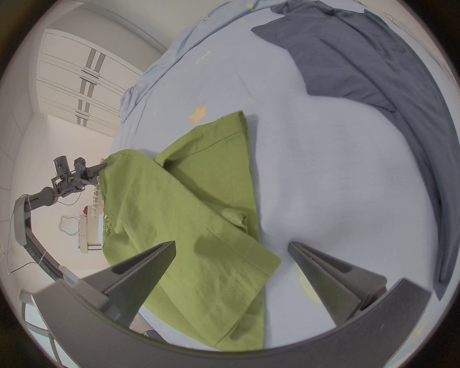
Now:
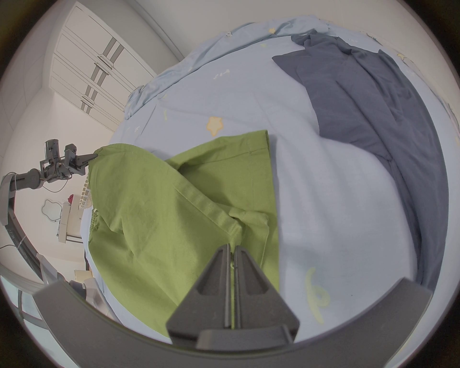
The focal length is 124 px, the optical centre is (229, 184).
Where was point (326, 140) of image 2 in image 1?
[315, 97]
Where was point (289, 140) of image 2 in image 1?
[273, 105]
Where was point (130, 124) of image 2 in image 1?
[126, 127]
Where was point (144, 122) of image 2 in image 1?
[138, 121]
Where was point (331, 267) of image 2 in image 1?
[335, 245]
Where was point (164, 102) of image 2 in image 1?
[153, 98]
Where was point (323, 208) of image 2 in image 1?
[320, 174]
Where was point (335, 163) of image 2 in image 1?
[329, 121]
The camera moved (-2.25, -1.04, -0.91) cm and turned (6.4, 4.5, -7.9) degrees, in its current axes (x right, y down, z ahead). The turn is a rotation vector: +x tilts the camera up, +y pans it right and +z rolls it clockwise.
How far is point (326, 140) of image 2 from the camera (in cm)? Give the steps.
Same point in image 1: (315, 97)
Lens distortion: too large to triangulate
Estimated depth: about 10.9 cm
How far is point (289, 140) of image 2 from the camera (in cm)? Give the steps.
Same point in image 1: (273, 105)
Lens distortion: too large to triangulate
Estimated depth: about 12.7 cm
